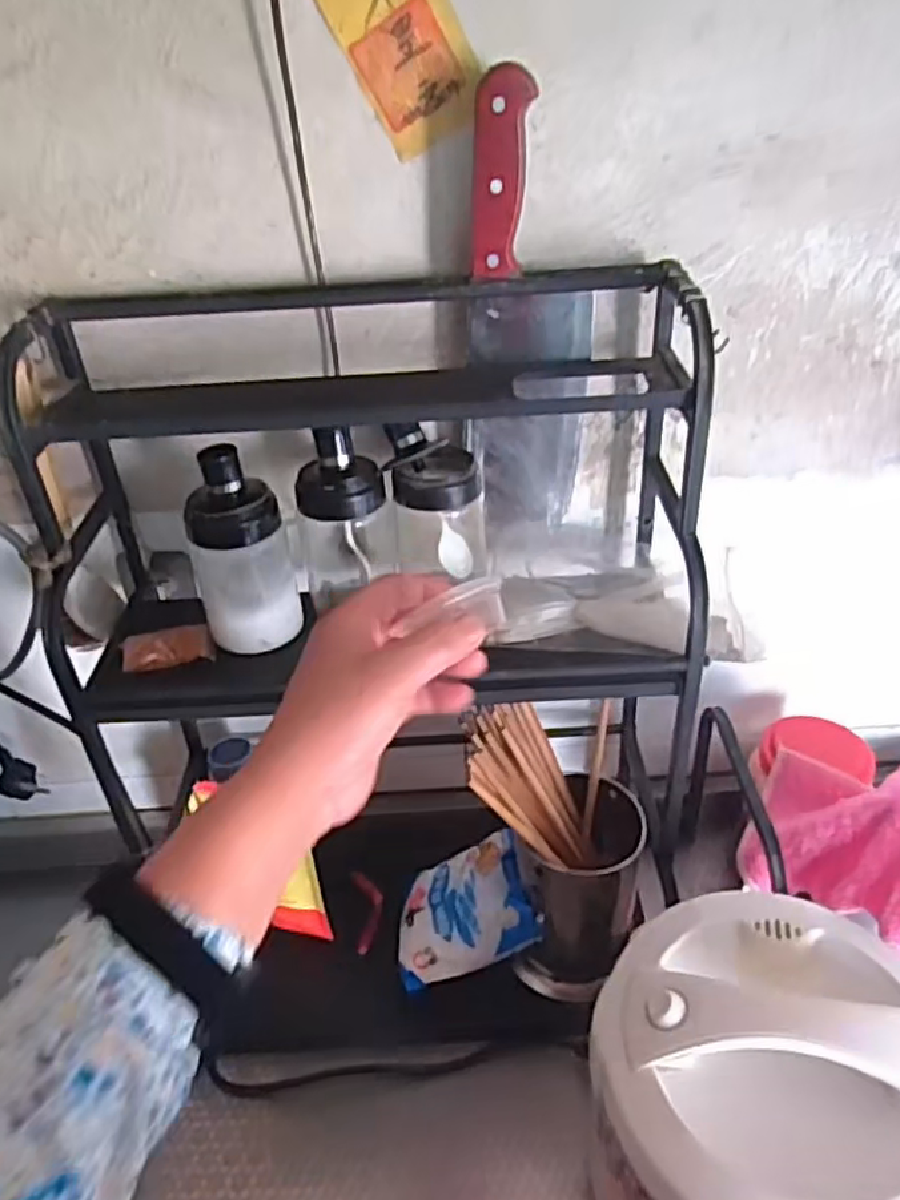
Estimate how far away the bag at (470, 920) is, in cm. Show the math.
Endpoints: (398, 963), (538, 912)
Actual size ≈ 12.5 cm
Size in the image = √((538 − 398)² + (963 − 912)²) = 149 px
Focal length ≈ 830 px
Distance = focal length × actual size ÷ size in the image = 830 × 12.5 ÷ 149 = 69.6 cm
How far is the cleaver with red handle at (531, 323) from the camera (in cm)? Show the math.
Endpoints: (520, 63), (520, 522)
Actual size ≈ 29.7 cm
Size in the image = 522 − 63 = 459 px
Distance = focal length × actual size ÷ size in the image = 830 × 29.7 ÷ 459 = 53.7 cm
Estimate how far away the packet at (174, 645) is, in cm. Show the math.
Endpoints: (122, 658), (211, 640)
Actual size ≈ 6.2 cm
Size in the image = √((211 − 122)² + (658 − 640)²) = 91 px
Distance = focal length × actual size ÷ size in the image = 830 × 6.2 ÷ 91 = 56.5 cm
